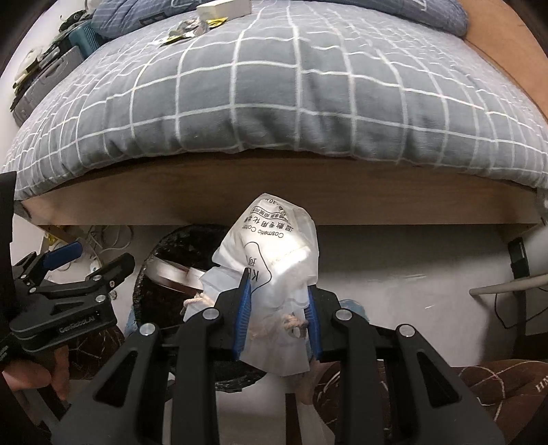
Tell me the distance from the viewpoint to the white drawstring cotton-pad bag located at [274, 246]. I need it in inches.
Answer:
4.3 in or so.
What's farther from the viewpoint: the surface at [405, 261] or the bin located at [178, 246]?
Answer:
The farther one is the surface at [405, 261].
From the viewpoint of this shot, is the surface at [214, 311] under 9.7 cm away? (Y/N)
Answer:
Y.
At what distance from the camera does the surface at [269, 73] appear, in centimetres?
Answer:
Close to 12.7 cm.
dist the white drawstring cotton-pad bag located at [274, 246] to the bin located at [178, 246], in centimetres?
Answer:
Roughly 30.4 cm in a straight line.
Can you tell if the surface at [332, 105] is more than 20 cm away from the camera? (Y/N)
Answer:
N.
